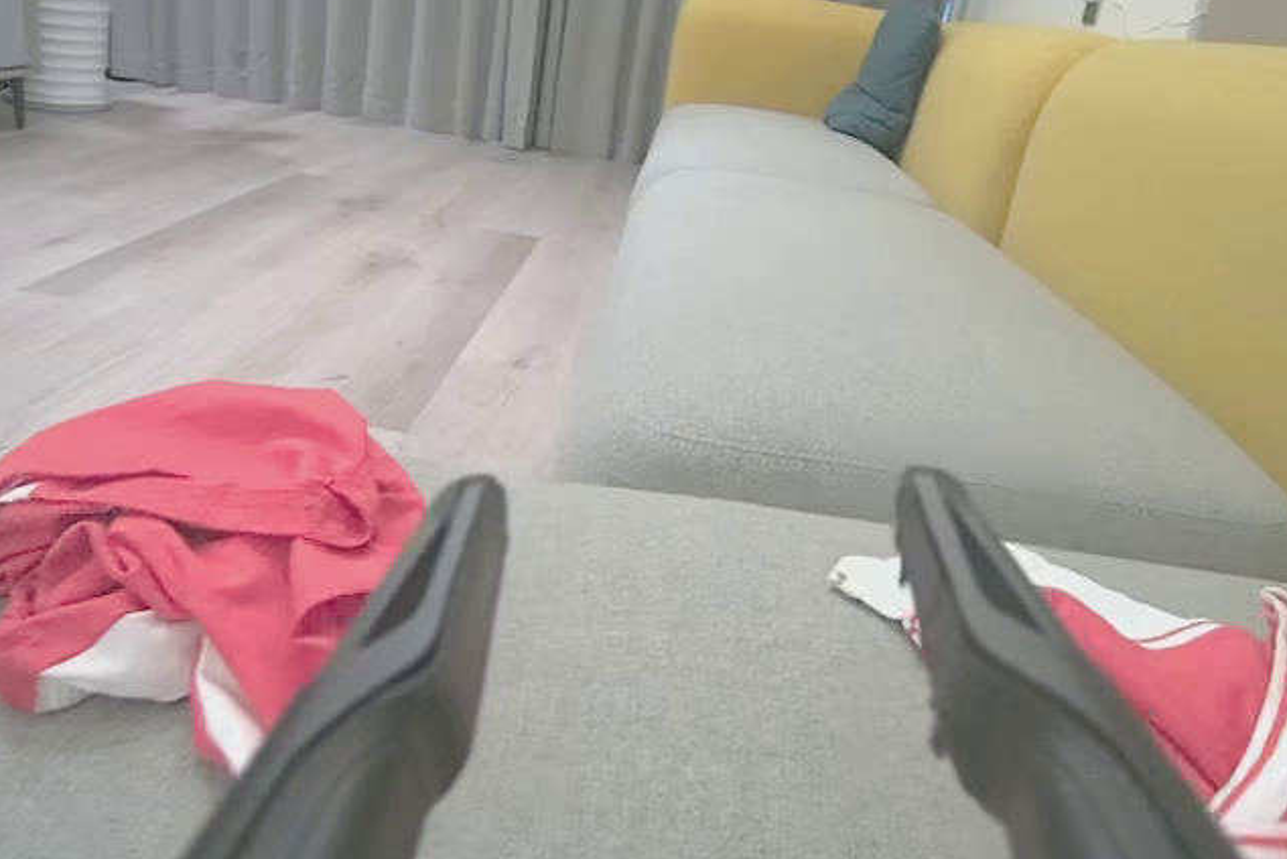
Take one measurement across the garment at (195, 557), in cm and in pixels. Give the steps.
Physical size ≈ 15.1 cm
Opposite edges: (4, 702), (367, 427)
Apparent size = √((367 - 4)² + (702 - 427)²) = 455 px
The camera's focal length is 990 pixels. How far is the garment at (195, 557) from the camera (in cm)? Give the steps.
Depth = focal length · physical size / apparent size = 990 · 15.1 / 455 = 32.9 cm
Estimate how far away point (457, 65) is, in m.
3.664
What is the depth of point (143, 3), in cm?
359.1
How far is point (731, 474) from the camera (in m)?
0.679
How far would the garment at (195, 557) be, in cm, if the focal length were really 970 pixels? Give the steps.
Depth = focal length · physical size / apparent size = 970 · 15.1 / 455 = 32.2 cm
